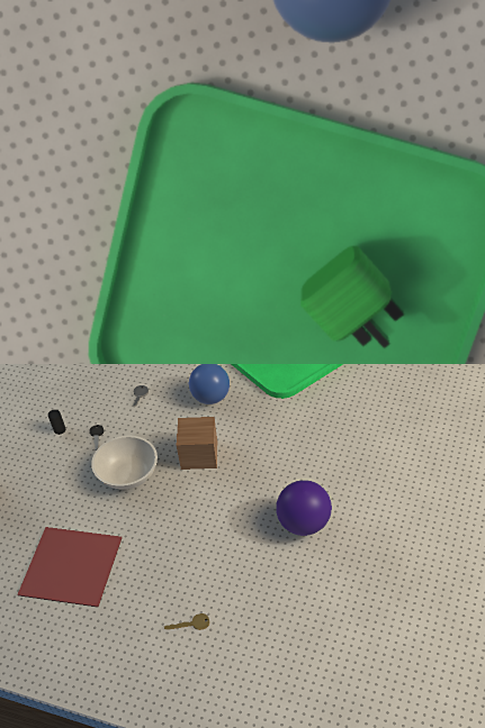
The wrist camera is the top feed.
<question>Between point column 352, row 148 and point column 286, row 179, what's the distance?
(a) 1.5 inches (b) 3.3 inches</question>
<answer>(a) 1.5 inches</answer>
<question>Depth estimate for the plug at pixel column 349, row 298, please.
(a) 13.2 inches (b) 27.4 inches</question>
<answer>(a) 13.2 inches</answer>
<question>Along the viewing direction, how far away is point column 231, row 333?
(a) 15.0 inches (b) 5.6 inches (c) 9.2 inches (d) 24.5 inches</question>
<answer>(a) 15.0 inches</answer>
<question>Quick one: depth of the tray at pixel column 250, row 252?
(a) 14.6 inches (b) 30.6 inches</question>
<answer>(a) 14.6 inches</answer>
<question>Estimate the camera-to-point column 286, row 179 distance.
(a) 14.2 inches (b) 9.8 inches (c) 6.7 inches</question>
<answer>(a) 14.2 inches</answer>
